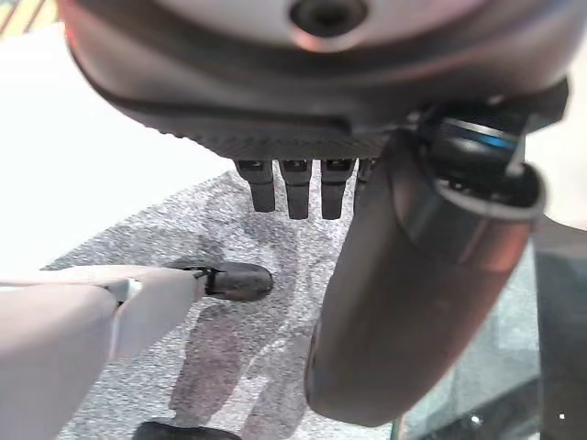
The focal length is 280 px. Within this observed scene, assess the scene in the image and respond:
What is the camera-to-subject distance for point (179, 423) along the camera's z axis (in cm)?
47.9

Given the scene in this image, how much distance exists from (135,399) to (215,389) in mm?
134

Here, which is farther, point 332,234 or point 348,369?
point 332,234

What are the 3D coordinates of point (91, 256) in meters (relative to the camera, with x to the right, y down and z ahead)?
(-0.371, 0.041, 0.472)

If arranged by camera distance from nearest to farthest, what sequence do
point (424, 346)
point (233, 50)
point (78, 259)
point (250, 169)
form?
point (233, 50) → point (424, 346) → point (250, 169) → point (78, 259)

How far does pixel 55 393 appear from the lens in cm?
14.1

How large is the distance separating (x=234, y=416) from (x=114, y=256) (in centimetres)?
34.9

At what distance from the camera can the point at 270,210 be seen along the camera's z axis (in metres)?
0.173

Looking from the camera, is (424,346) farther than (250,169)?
No

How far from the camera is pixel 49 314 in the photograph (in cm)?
15.0

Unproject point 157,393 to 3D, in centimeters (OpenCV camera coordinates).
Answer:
(-26.2, 27.9, 48.0)

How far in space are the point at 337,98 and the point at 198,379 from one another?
1.831 ft

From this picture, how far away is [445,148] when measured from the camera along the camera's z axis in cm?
5.5

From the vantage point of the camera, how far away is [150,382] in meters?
0.480

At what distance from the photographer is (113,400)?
470 millimetres

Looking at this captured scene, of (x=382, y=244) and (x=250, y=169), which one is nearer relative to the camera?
(x=382, y=244)

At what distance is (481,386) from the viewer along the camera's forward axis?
1.889 ft

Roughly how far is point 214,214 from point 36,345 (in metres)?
0.391

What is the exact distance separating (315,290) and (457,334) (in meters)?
0.469

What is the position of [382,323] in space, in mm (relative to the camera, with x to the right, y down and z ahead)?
(18, 22, 69)

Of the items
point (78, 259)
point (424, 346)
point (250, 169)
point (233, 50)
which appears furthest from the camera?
point (78, 259)

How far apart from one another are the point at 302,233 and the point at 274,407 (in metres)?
0.318

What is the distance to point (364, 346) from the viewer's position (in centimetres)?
7.5
